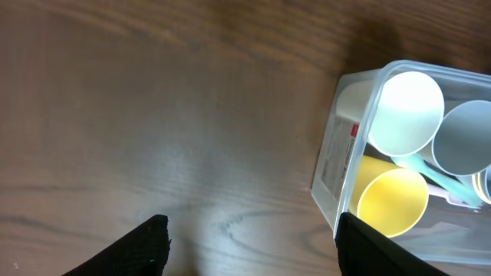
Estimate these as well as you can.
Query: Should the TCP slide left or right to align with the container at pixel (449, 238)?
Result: right
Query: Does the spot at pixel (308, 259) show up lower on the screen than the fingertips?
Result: yes
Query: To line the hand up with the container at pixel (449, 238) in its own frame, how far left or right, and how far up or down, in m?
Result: right by 0.313, down by 0.234
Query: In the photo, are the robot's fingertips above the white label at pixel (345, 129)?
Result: no
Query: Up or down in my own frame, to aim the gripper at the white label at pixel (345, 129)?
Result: down
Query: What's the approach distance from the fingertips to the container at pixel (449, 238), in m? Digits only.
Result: 0.205
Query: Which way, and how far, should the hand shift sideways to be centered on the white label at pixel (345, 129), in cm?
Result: right by 9.9
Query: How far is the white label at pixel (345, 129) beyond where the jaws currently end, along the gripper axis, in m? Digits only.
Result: 0.156
